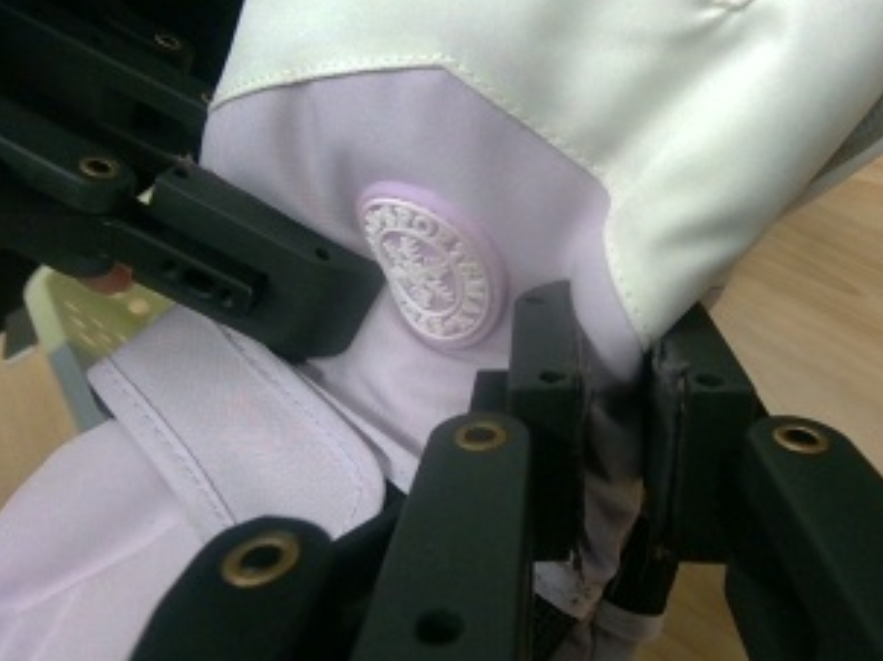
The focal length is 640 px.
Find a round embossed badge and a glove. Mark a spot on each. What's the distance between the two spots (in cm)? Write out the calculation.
Round embossed badge: pixel (434, 270), depth ~ 9.3 cm
Glove: pixel (562, 118), depth ~ 8.2 cm
Offset across the image ~ 2.6 cm
Depth offset = 9.3 - 8.2 = 1.1 cm
Total distance = sqrt(offset across the image**2 + depth offset**2) = sqrt(2.6**2 + 1.1**2) = 2.8 cm
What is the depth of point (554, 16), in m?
0.08
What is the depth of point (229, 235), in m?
0.10
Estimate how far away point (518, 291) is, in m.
0.09
